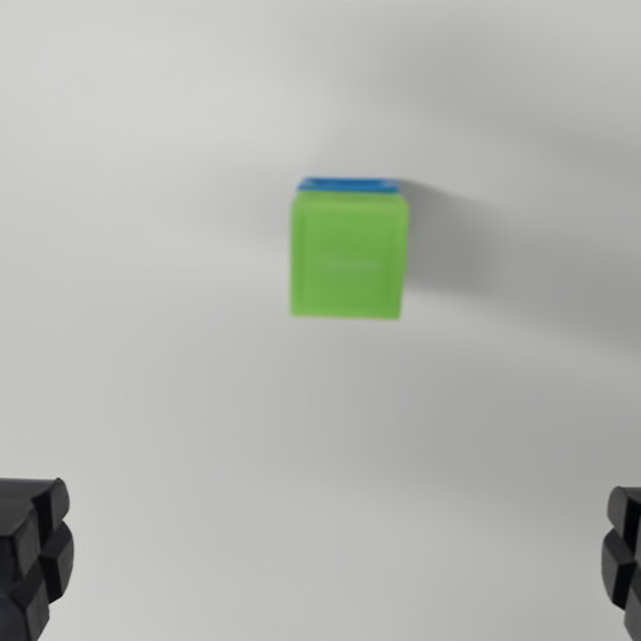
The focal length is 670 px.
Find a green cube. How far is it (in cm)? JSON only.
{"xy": [349, 223], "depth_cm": 31.1}
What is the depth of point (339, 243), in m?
0.314
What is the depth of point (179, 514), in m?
0.475
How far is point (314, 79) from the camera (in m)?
0.393
